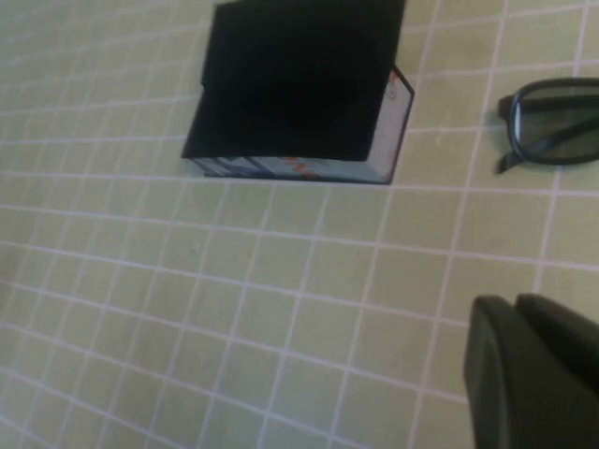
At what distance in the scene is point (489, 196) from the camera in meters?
0.34

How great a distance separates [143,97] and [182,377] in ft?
0.95

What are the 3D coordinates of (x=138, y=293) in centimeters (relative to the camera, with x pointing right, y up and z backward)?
(-13.4, -4.8, -47.9)

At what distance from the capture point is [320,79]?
1.263 ft

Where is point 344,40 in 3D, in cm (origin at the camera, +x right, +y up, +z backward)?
(3.2, 13.2, -38.2)

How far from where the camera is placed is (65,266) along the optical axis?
54.3 cm

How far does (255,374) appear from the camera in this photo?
391mm

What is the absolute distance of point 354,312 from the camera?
36.5 cm

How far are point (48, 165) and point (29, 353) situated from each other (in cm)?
20.5

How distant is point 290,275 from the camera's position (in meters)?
0.40

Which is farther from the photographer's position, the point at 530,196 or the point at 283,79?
the point at 283,79

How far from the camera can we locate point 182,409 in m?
0.42

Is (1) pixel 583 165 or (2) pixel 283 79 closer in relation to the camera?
(1) pixel 583 165

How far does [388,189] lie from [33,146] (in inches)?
17.87

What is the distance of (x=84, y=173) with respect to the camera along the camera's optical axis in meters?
0.58

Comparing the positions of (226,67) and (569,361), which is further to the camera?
(226,67)

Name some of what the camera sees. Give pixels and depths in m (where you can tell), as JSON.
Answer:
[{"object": "case", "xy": [299, 89], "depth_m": 0.391}, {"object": "glasses", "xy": [551, 121]}]

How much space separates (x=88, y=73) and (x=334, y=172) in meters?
0.39
